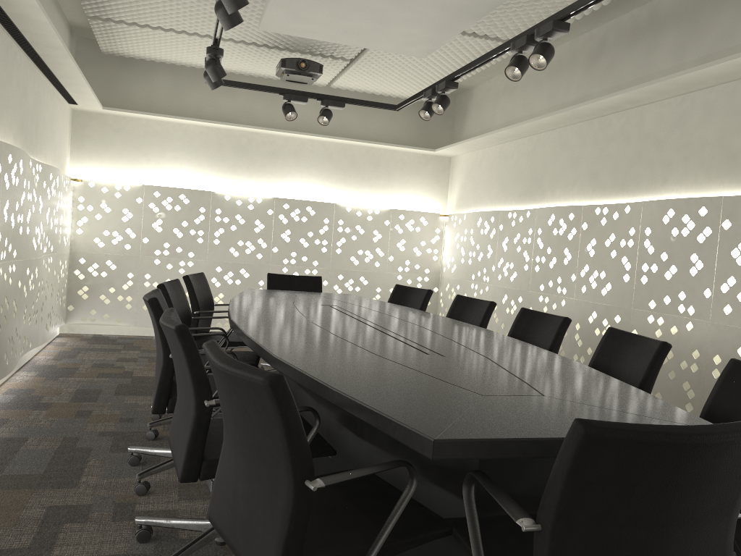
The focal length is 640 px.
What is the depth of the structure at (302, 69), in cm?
500.6
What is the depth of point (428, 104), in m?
4.201
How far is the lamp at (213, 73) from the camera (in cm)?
390.6
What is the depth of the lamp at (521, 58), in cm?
313.6
